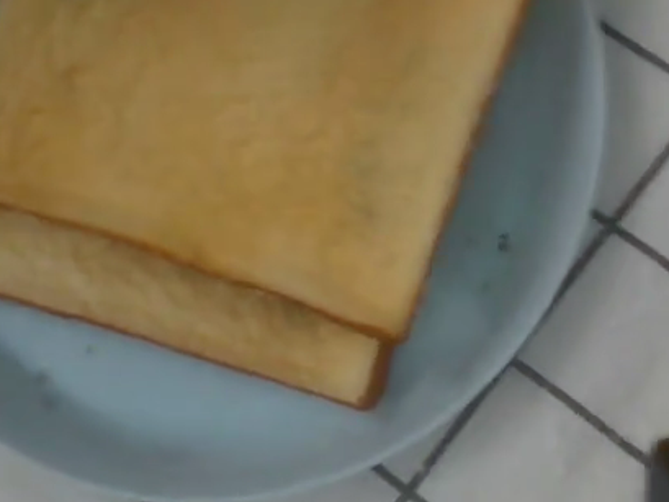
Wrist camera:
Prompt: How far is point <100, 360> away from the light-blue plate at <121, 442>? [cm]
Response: Close to 2.1cm.

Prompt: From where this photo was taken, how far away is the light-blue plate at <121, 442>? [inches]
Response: It's about 14.2in away.

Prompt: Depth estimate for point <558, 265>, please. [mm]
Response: Estimated at 349mm.

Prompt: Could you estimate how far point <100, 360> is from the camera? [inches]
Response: I'd estimate 14.4in.

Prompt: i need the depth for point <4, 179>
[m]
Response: The depth is 0.342m.

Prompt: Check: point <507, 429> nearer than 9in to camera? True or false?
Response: false

